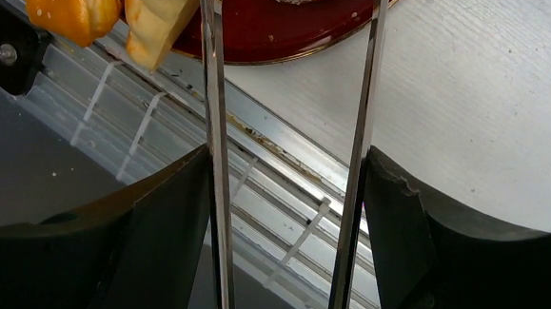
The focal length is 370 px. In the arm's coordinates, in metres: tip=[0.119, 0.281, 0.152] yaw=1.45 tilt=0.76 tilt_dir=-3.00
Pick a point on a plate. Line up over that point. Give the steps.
Plate: pixel (265, 30)
Where the gripper would land: (339, 106)
Offset right in the image ≈ -0.056 m
Offset up in the image ≈ 0.056 m
Image right, in the arm's axes = (cos(yaw), sin(yaw)) = (cos(1.45), sin(1.45)) = (0.121, 0.993)
Image up, in the arm's axes = (-sin(yaw), cos(yaw)) = (-0.993, 0.121)
Move = offset right · image right + offset up · image up = -0.056 · (0.121, 0.993) + 0.056 · (-0.993, 0.121) = (-0.062, -0.049) m
New position = tip + move = (0.119, 0.281) + (-0.062, -0.049) = (0.057, 0.232) m
Distance to move = √((-0.062)² + (-0.049)²) = 0.079 m
Already lined up (within 0.02 m)? 0.079 ≥ 0.02, so no
